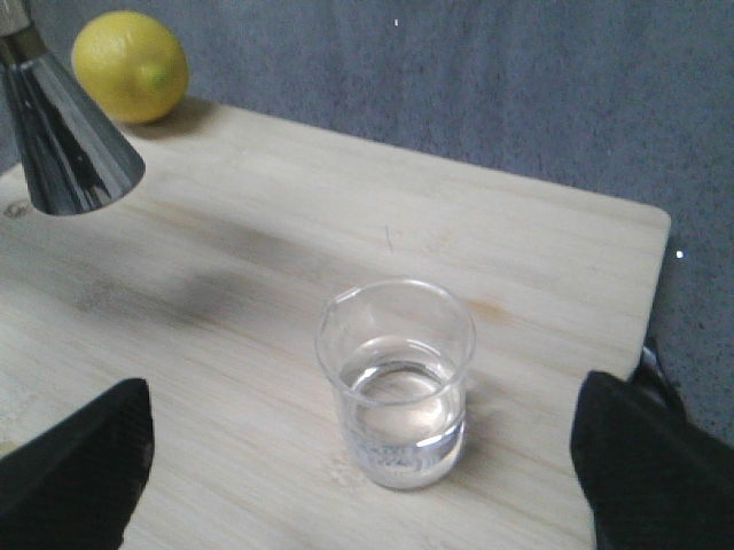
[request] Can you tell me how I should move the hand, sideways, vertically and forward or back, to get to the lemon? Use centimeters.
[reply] left by 14.0, up by 6.6, forward by 25.9
